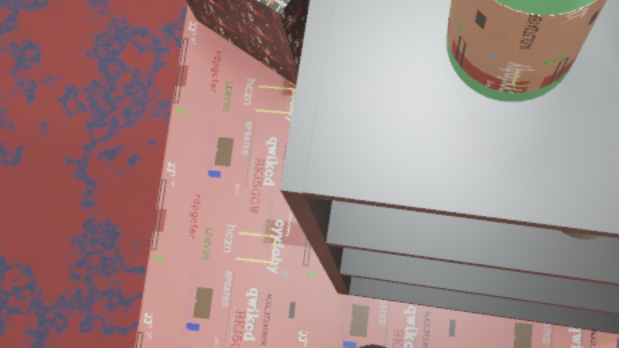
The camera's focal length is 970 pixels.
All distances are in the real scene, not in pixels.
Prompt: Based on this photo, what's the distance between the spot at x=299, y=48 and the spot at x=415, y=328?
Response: approx. 28.5 cm

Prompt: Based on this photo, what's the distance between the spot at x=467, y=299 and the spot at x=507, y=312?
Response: approx. 3.8 cm

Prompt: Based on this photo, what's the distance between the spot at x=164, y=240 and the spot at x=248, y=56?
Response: approx. 20.7 cm

